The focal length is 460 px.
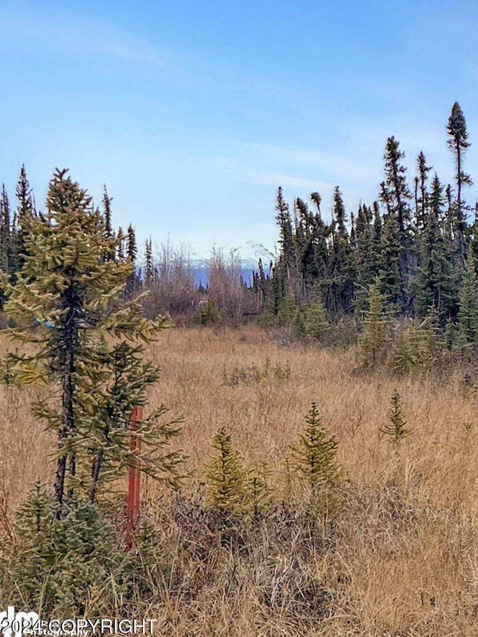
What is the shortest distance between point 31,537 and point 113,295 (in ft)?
4.36

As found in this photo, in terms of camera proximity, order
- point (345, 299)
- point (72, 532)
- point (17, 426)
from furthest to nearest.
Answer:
1. point (345, 299)
2. point (17, 426)
3. point (72, 532)

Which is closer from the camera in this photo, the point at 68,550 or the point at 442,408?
the point at 68,550

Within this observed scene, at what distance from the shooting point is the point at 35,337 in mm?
2391

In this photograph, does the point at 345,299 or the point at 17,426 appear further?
the point at 345,299

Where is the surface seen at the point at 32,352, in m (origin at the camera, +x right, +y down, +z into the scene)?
(-6.10, 0.99, 13.61)

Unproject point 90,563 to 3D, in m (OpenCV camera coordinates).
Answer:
(-0.78, 1.29, 2.42)

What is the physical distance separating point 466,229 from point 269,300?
44.1 ft

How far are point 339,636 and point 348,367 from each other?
10847mm

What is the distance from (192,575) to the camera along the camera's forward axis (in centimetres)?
286

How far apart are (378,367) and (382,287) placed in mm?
11436

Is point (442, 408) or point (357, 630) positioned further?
point (442, 408)

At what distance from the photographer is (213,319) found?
27201 mm

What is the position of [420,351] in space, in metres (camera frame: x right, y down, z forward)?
(4.57, 0.83, 11.63)

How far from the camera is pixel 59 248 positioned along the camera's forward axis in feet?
7.93

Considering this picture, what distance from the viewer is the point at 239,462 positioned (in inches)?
135

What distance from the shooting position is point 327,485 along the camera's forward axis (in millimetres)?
3741

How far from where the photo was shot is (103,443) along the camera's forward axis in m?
2.40

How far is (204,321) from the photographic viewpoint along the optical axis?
89.1 ft

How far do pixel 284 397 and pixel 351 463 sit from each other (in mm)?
3427

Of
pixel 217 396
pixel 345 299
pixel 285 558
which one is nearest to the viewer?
pixel 285 558

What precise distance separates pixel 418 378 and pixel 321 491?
24.6 feet

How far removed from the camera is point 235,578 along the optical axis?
9.35 feet
